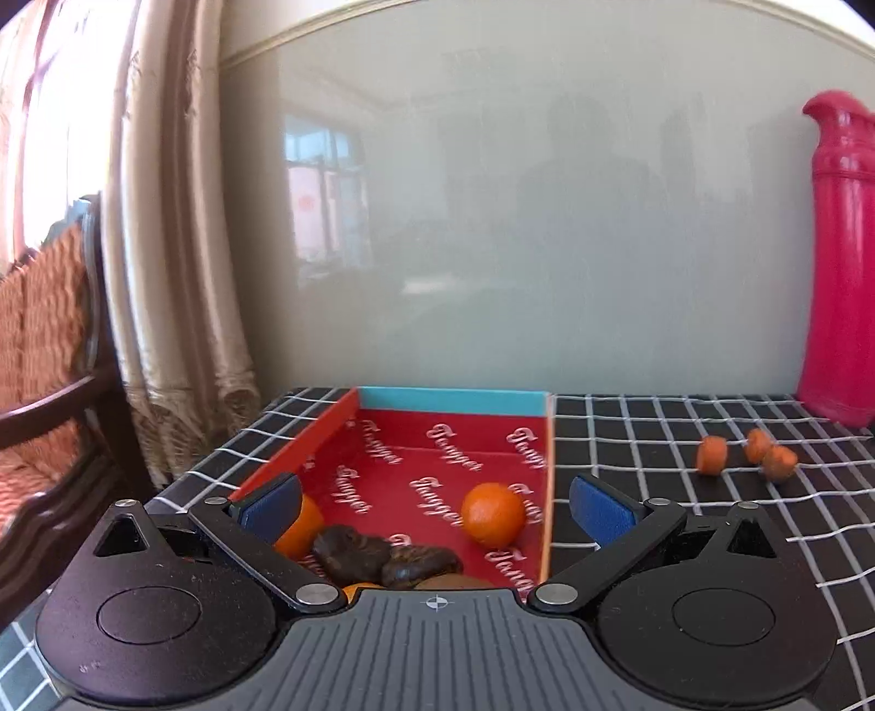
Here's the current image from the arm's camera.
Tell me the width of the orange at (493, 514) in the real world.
40mm
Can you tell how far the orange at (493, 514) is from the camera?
222mm
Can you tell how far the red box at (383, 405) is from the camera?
353mm
